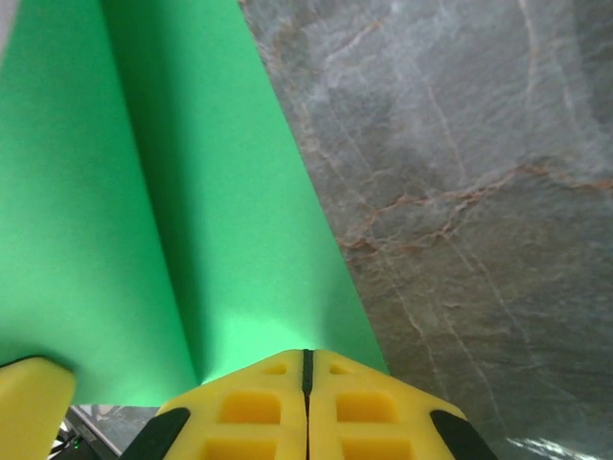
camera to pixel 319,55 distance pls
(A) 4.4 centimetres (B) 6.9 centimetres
(B)
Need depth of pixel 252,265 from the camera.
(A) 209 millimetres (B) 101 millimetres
(B)
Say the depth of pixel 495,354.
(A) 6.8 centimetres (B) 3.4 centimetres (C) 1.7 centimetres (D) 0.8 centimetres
(A)
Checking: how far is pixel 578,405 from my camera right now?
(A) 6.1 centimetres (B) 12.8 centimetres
(A)
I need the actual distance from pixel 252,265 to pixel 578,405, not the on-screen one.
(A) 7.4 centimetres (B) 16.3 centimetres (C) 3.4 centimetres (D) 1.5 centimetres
(A)
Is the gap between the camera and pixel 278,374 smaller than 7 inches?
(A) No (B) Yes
(B)
